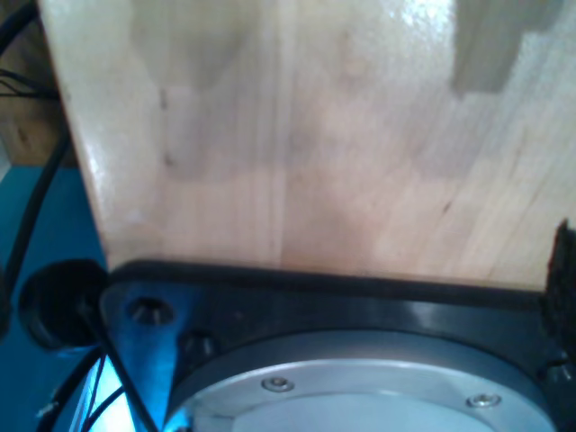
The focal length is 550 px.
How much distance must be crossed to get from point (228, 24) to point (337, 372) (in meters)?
0.09

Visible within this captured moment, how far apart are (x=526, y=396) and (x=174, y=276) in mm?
95

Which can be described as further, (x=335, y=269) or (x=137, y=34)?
(x=335, y=269)

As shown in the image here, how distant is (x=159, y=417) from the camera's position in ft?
0.53

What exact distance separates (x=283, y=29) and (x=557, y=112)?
0.166ft

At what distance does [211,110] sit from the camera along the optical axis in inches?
3.97

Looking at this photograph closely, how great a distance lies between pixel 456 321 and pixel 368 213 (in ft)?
0.13

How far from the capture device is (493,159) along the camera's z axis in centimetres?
10.6

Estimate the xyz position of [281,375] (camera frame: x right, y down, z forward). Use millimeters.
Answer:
(-1, 39, 138)

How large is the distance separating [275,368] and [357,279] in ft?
0.10

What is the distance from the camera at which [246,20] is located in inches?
3.50

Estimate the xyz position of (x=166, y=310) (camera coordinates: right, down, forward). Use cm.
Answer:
(-3.0, 2.3, 13.6)

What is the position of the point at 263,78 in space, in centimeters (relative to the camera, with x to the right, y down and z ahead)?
(-0.4, -2.5, 9.6)

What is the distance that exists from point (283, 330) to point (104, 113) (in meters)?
0.07

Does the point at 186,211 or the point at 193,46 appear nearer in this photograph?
the point at 193,46

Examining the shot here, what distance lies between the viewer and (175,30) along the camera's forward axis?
0.09 m

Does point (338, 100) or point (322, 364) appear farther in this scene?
point (322, 364)

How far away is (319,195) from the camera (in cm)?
11.4

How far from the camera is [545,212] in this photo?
4.50 inches

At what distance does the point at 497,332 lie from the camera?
0.14 meters

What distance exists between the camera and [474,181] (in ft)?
0.36
